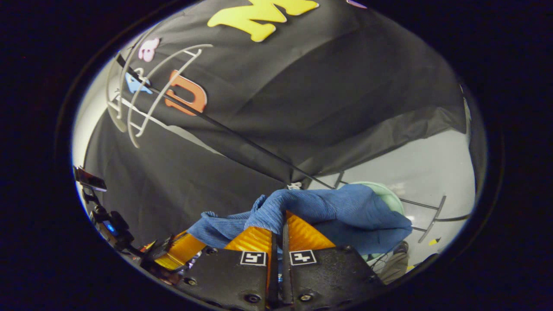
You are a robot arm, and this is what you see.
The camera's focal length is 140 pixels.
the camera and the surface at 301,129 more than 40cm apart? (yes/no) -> Yes
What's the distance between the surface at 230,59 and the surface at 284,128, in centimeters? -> 43.4cm
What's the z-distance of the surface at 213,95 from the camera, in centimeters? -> 51.8cm
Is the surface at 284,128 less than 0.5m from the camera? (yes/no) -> No
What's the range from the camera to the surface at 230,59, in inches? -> 14.5in
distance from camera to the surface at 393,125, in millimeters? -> 500mm
